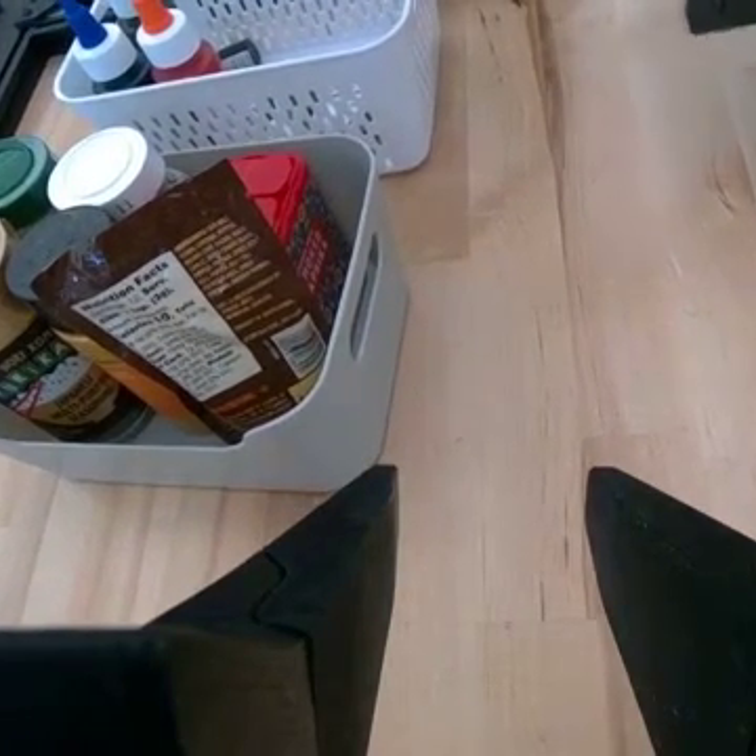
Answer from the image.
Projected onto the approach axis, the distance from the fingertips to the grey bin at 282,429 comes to 11 cm.
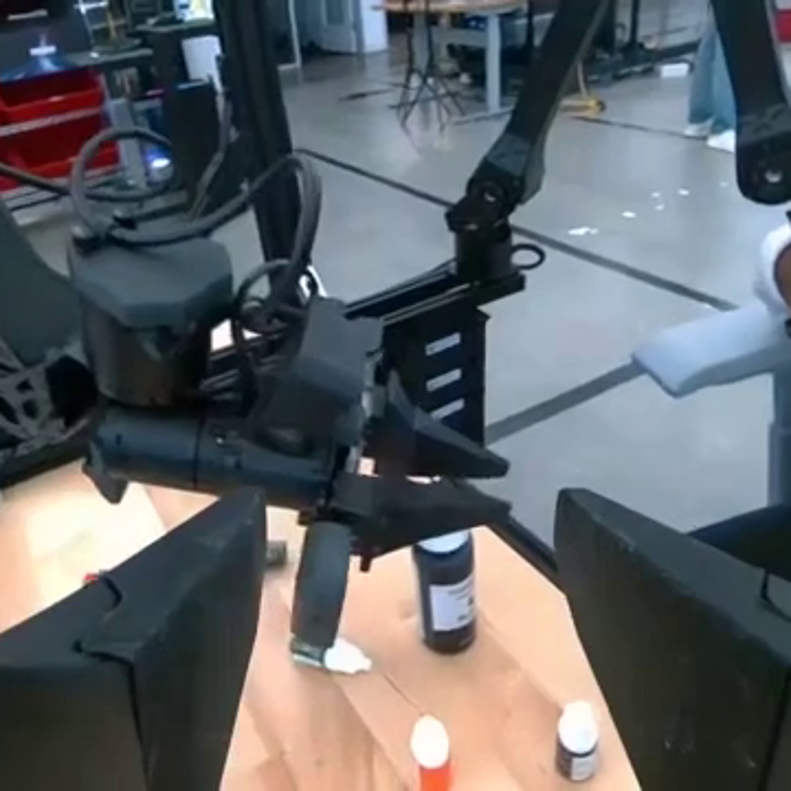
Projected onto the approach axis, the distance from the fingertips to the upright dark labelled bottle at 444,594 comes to 23 cm.
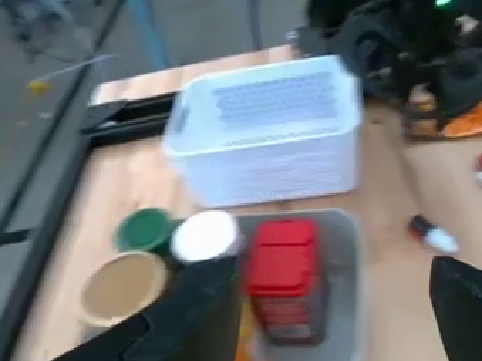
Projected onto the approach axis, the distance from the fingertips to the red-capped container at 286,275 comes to 18 cm.
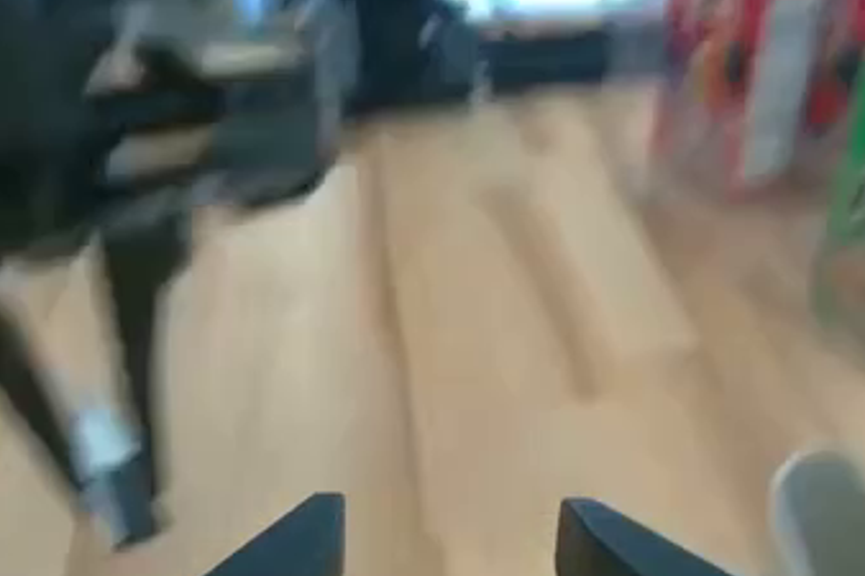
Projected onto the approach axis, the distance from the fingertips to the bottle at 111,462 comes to 14 cm.
